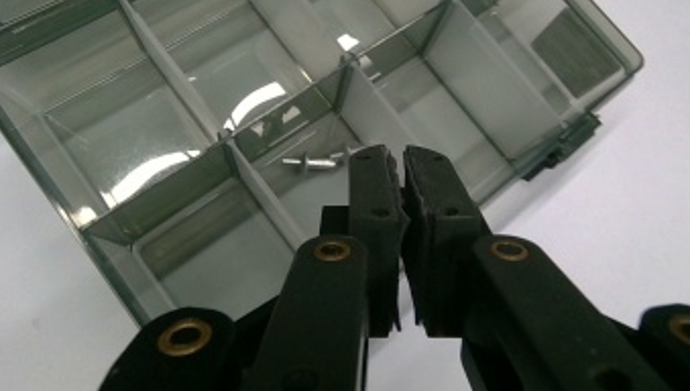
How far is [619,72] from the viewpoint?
0.169m

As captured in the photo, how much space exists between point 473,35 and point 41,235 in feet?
0.564

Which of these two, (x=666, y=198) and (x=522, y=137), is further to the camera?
(x=666, y=198)

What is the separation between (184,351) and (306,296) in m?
0.017

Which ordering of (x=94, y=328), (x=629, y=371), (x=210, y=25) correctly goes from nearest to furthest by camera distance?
(x=629, y=371) < (x=94, y=328) < (x=210, y=25)

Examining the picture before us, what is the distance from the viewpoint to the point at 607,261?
0.188 metres

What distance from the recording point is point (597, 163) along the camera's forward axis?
19.9 cm

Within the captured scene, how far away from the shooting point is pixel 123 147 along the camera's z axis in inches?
6.74

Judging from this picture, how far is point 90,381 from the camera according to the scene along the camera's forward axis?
153 millimetres

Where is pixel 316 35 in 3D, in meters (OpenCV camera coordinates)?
(-0.010, -0.058, 0.159)

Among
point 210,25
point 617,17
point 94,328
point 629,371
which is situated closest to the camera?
point 629,371

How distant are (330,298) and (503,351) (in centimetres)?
2.8

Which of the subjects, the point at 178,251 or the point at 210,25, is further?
the point at 210,25

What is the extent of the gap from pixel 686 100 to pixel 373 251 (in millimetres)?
224

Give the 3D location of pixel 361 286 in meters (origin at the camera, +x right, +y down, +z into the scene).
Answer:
(0.003, 0.014, 0.067)

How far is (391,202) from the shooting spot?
86 mm

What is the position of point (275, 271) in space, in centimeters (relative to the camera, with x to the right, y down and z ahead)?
(-2.6, 2.9, 16.8)

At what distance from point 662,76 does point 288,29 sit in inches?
7.51

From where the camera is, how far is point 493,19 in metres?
0.207

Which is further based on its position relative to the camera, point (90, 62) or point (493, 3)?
point (493, 3)

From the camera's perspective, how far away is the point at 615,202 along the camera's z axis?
195mm

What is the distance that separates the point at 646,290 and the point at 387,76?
0.147 meters

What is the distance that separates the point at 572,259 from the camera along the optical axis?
0.186 m
